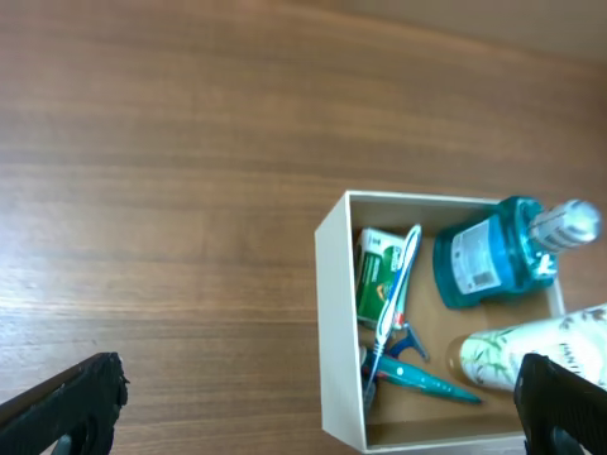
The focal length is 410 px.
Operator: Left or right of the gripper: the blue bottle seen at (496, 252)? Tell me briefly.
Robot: Compared with the jaws, the blue bottle seen at (496, 252) is off to the right.
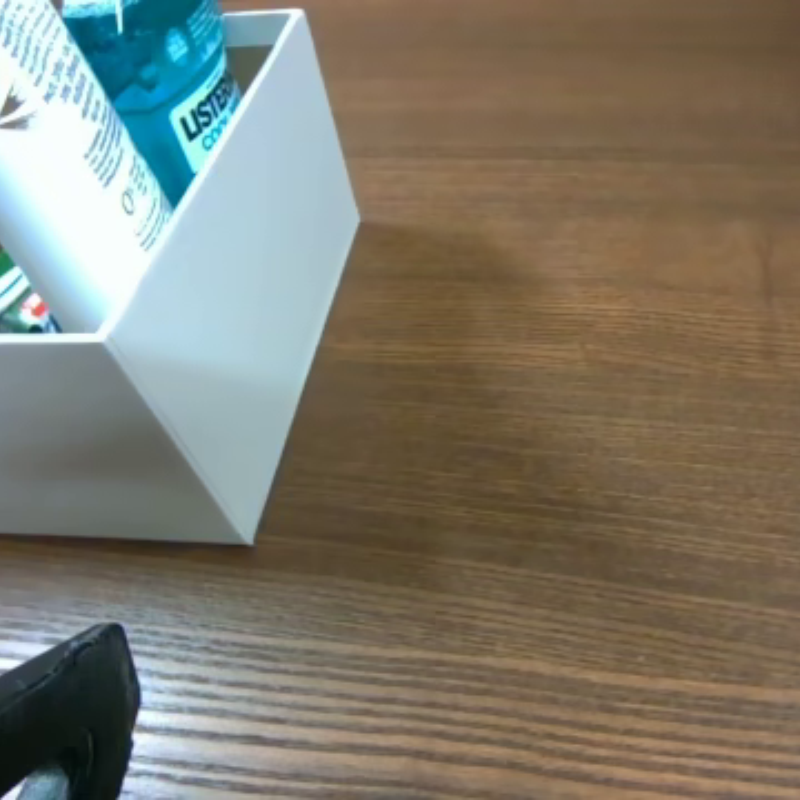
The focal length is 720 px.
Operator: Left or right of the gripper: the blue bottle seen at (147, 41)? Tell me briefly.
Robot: Compared with the jaws, the blue bottle seen at (147, 41) is off to the left.
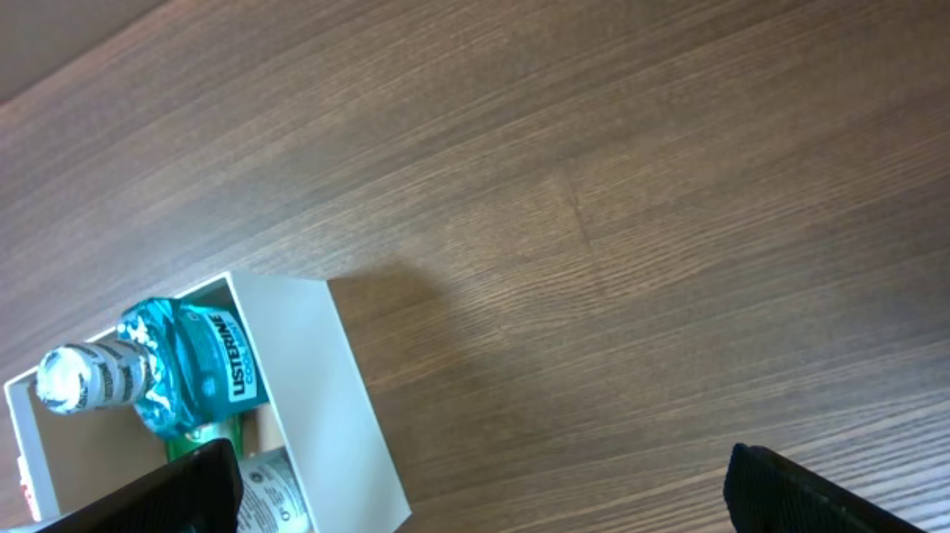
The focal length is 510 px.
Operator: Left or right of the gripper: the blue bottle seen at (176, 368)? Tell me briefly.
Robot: Compared with the jaws, the blue bottle seen at (176, 368) is off to the left.
